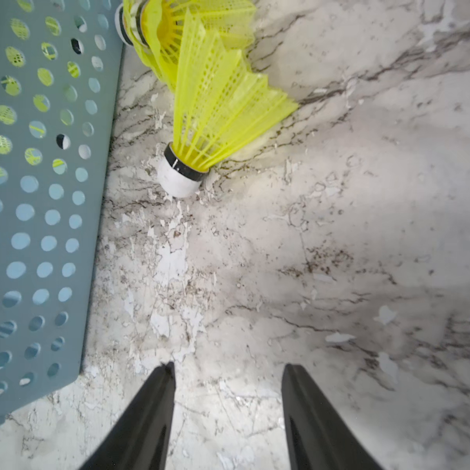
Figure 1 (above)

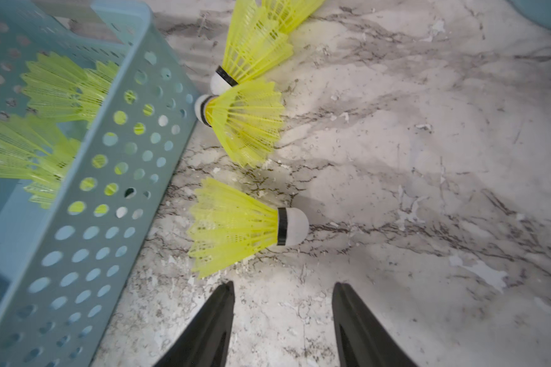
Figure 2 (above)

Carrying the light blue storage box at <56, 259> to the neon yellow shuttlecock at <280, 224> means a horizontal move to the right in the frame.
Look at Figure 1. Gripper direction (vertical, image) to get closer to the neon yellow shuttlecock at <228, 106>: up.
